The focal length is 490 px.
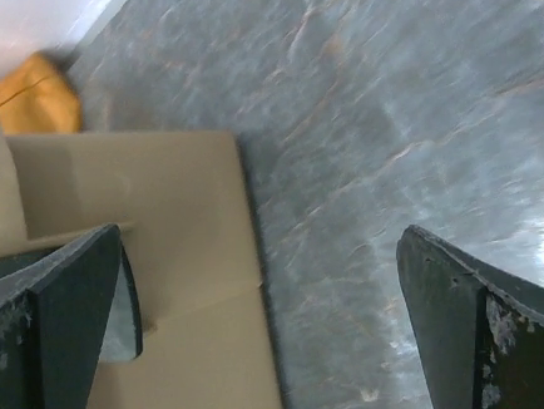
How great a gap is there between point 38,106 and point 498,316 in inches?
21.04

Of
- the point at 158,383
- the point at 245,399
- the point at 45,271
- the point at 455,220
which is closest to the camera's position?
the point at 45,271

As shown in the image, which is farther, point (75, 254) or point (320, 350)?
point (320, 350)

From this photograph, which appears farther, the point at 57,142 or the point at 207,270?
the point at 207,270

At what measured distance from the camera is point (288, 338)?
0.331 metres

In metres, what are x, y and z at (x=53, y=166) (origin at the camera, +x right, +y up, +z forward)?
(-0.112, 0.019, 0.247)

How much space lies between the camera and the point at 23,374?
0.091 m

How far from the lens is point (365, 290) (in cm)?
27.6

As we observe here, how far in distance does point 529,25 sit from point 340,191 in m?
0.125

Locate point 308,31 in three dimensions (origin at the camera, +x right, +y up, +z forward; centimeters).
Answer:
(2.1, 9.8, 27.6)

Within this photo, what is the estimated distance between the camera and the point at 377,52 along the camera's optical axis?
0.805ft

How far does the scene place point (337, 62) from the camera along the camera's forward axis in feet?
0.867

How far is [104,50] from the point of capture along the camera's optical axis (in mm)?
468

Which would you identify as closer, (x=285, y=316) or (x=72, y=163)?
(x=72, y=163)

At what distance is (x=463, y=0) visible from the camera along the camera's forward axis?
0.687ft

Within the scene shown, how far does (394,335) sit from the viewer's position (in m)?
0.267

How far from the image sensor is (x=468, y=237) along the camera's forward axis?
22.7cm

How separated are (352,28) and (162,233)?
0.154 meters

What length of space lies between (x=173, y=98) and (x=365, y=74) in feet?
0.615

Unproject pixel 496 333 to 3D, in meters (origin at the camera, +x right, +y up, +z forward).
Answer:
(0.041, -0.023, 0.091)

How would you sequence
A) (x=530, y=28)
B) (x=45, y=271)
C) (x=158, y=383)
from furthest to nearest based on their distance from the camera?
(x=158, y=383) → (x=530, y=28) → (x=45, y=271)

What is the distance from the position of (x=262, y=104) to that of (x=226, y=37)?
5.8cm

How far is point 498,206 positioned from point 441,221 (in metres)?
0.028
